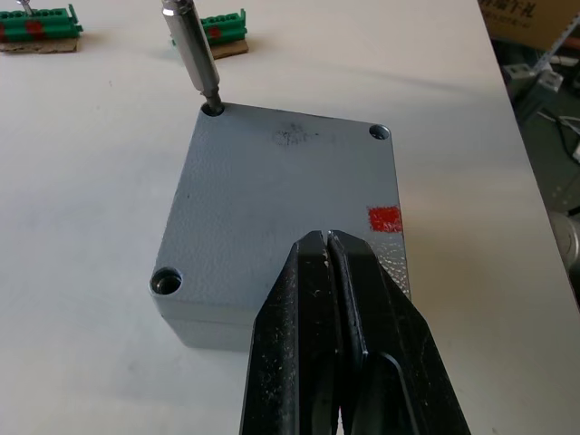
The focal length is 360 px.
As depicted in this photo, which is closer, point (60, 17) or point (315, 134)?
point (315, 134)

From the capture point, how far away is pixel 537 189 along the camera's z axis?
200 millimetres

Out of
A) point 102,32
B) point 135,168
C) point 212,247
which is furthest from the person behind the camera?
point 102,32

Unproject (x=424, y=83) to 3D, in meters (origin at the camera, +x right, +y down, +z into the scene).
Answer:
(0.088, -0.089, 0.235)

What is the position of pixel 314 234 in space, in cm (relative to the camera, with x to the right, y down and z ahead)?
(0.6, 0.4, 9.9)

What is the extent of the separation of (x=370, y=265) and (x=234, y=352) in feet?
0.271

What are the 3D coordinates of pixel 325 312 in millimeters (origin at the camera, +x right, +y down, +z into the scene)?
(6, 17, 64)

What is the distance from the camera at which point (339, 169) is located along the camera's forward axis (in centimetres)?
12.0

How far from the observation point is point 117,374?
0.126m

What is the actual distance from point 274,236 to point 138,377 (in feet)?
0.249

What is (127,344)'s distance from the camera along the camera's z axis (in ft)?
0.433

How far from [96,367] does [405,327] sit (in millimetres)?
115

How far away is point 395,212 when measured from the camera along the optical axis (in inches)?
4.44

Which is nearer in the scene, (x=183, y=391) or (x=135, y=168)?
(x=183, y=391)

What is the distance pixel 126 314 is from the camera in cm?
13.7

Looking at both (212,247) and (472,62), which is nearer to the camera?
(212,247)

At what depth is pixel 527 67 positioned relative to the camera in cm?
114.2

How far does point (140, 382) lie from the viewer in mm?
126

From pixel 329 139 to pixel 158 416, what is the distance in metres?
0.113

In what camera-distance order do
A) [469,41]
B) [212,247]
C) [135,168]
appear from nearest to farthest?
[212,247] < [135,168] < [469,41]

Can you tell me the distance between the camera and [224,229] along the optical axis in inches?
4.05

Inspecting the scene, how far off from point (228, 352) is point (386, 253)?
7.3 cm

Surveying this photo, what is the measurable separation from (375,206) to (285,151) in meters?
0.035
